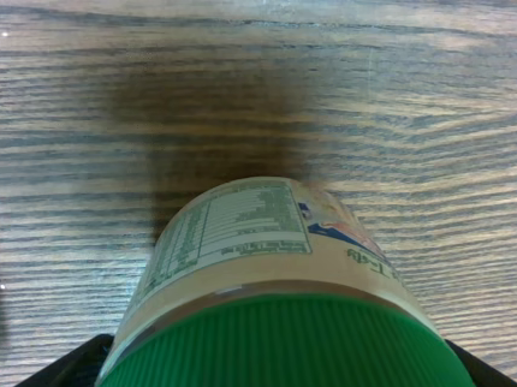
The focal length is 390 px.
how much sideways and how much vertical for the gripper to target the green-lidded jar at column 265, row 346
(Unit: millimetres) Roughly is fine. Approximately 1 mm left and 31 mm up.
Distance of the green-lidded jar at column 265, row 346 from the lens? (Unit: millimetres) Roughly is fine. Depth: 55 mm.
